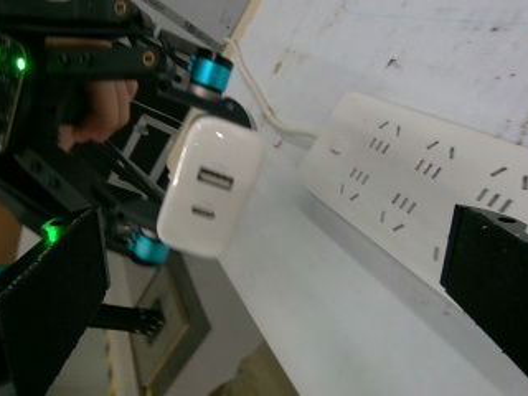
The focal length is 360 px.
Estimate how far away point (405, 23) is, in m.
0.304
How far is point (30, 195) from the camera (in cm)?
15.8
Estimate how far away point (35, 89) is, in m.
0.150
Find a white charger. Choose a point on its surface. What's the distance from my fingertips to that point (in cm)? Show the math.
Where the fingertips would meet: pixel (263, 218), depth: about 11.2 cm
White charger: pixel (221, 154), depth: about 12.3 cm
Ahead = object depth - fingertip depth = 12.3 - 11.2 = 1.1 cm
Right of the fingertips: about -1.3 cm
Down from the fingertips: about -2.1 cm
Distance = sqrt(ahead^2 + right^2 + down^2) = sqrt(1.1^2 + (-1.3)^2 + (-2.1)^2) = 2.7 cm
